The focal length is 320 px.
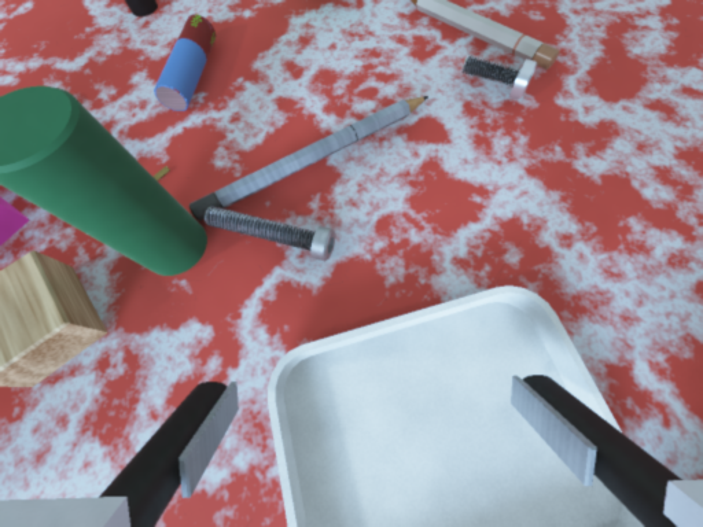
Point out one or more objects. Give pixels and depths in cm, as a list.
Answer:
- battery (186, 63): 18.8 cm
- pencil (304, 157): 16.5 cm
- cylinder (92, 180): 9.5 cm
- bolt (273, 231): 14.5 cm
- block (43, 319): 12.4 cm
- tray (433, 422): 12.0 cm

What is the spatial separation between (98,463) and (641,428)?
0.683 ft

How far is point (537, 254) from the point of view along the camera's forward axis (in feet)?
0.482

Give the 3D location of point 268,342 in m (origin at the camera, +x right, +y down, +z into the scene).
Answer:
(-0.036, 0.034, 0.138)

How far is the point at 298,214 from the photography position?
162mm

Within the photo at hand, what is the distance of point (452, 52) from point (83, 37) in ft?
0.863

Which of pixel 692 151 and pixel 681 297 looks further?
pixel 692 151

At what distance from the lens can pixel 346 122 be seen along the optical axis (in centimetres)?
18.4

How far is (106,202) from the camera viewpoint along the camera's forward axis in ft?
0.334

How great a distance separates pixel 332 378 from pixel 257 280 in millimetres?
57

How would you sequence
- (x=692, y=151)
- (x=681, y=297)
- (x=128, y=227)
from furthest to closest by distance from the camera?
(x=692, y=151), (x=681, y=297), (x=128, y=227)

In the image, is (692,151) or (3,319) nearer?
(3,319)

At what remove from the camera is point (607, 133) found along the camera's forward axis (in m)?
0.172

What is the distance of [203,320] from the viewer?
14.3 centimetres

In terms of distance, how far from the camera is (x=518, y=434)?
0.117 meters

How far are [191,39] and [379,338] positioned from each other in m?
0.212

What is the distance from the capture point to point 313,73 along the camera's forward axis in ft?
0.663

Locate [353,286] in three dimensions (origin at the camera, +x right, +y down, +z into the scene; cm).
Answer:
(0.1, 1.0, 14.6)
